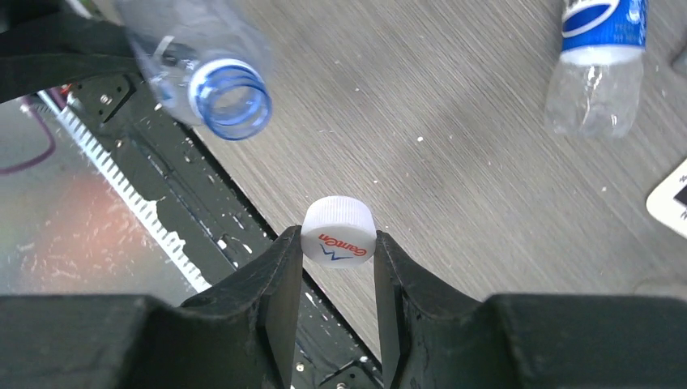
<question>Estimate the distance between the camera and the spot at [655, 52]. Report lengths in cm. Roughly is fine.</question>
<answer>29 cm</answer>
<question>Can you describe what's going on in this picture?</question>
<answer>A dark gripper is holding a white cap with red lettering above a grey, wood-grained surface. Another dark gripper at the upper left holds a clear, open plastic bottle with a bluish neck. A second clear bottle with a blue label lies near the upper right, with part of a white object at the right edge.</answer>
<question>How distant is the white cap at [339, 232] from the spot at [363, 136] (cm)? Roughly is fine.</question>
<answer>24 cm</answer>
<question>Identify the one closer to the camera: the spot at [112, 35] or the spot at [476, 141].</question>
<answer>The spot at [112, 35]</answer>
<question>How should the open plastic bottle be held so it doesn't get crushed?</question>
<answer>Grip it gently but securely around the body, because thin plastic dents easily when squeezed.</answer>
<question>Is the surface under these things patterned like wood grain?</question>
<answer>Yes, it has a wood-grain look.</answer>
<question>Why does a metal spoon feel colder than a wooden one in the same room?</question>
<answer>Metal conducts heat away from your hand faster than wood does, so it feels colder at the same temperature.</answer>
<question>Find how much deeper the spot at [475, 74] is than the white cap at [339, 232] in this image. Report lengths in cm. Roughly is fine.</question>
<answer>20 cm</answer>
